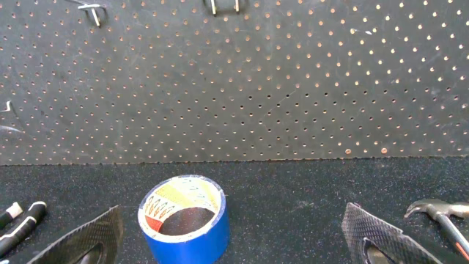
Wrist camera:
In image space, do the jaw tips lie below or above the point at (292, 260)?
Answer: above
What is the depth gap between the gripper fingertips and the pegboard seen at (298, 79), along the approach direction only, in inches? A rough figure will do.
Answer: 9
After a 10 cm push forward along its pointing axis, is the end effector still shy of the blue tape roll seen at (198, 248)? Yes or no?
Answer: no
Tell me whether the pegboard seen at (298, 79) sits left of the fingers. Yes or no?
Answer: no
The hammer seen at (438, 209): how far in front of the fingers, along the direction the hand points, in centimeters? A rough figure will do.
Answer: 12
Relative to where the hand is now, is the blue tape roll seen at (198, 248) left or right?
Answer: left
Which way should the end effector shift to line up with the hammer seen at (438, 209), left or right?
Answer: right
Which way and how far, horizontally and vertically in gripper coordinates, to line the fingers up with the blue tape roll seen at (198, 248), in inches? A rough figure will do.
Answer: left: 1 / down: 5
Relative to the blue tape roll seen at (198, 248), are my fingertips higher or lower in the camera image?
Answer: higher
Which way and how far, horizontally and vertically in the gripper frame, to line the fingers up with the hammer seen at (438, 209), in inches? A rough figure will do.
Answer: right: 9 / down: 5
